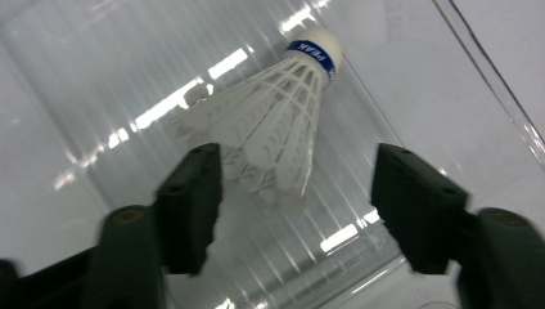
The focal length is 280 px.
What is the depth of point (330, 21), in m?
0.140
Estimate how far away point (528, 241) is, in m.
0.058
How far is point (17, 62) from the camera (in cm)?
14.8
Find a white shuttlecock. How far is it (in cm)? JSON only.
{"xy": [276, 129], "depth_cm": 14.0}
